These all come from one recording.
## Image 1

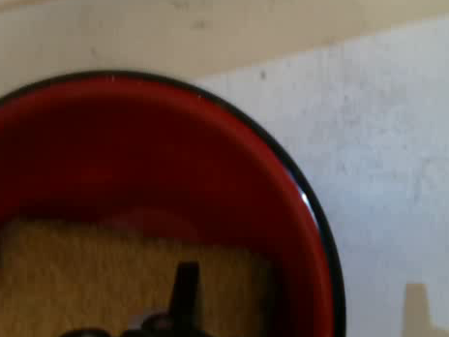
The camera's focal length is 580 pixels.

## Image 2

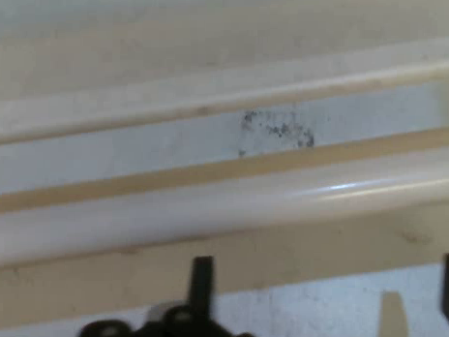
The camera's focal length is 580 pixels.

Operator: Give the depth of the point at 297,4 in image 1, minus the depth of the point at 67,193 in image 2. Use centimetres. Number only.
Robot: 8.2
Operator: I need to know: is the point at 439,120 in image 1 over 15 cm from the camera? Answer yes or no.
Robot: Yes.
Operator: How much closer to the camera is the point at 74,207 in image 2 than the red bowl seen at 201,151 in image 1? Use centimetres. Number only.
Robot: 4.0
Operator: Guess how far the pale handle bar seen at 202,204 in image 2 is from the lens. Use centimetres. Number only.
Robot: 16.6
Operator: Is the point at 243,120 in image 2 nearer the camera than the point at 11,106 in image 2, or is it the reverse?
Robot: point at 11,106 in image 2
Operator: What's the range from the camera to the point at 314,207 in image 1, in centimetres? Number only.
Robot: 18.3
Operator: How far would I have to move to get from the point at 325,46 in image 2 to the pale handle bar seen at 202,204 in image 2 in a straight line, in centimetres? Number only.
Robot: 5.7
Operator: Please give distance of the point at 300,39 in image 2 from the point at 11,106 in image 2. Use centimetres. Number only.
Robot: 6.8
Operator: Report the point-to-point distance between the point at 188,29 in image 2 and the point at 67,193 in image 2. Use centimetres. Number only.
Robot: 6.3
